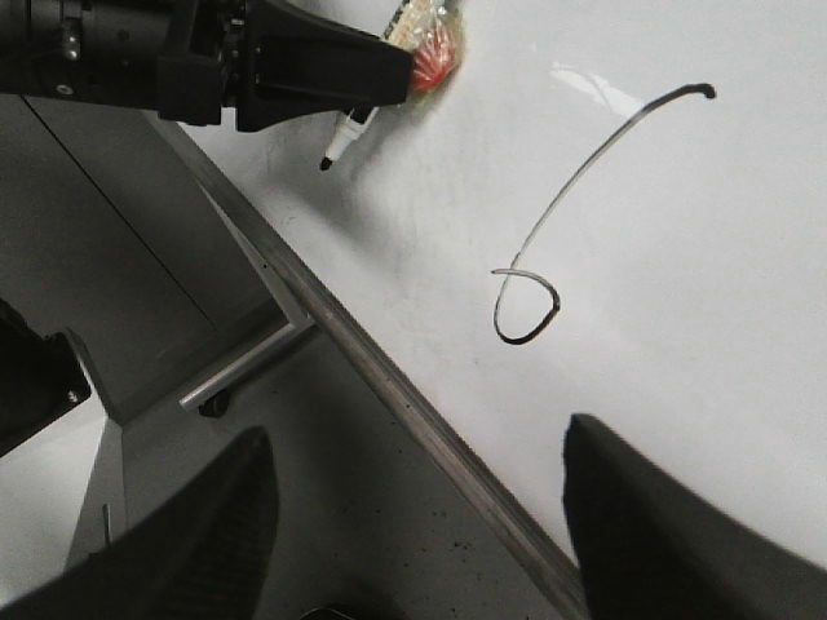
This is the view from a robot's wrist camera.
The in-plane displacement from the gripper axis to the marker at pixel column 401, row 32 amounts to 0.2 inches to the left and 3.2 inches up.
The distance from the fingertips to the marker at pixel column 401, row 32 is 8.5 inches.
